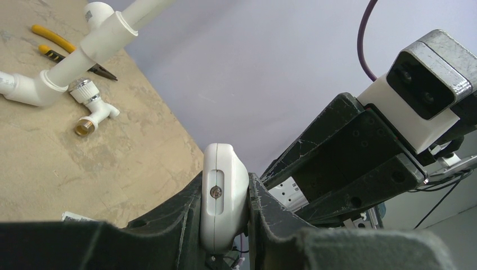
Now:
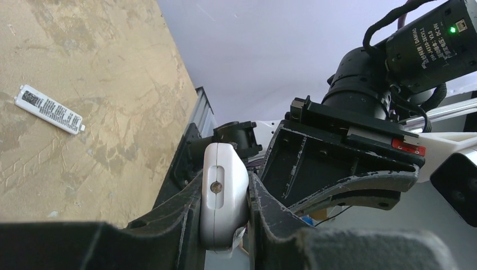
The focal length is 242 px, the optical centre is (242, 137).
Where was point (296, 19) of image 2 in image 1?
[284, 83]
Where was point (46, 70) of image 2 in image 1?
[80, 194]
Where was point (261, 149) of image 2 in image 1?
hidden
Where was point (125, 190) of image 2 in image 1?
out of view
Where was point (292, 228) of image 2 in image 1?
on the gripper
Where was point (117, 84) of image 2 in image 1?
[137, 186]
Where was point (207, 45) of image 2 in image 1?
[214, 124]
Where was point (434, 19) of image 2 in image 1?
moved
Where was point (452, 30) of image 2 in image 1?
moved
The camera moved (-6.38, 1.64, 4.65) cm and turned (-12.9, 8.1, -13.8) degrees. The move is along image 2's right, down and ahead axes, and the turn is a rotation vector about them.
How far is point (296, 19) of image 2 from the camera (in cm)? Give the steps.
Same point in image 1: (284, 83)
Lens distortion: small
With the camera's turn undone = (284, 83) rotated by (12.9, -8.1, 13.8) degrees = (270, 32)
Disparity in x = 270 - 296 = -26 px
Pixels from centre = 270 - 242 = 28 px
Depth = (focal length × move right - pixels from centre × move ahead) / disparity = (242 × (-6.38) - 28 × 4.65) / (-26) = (-1543.96 - 130.2) / (-26) = -1674.16 / (-26) = 64.4 cm
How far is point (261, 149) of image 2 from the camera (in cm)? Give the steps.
Same point in image 1: hidden, so can't triangulate
Depth ≈ 46.7 cm
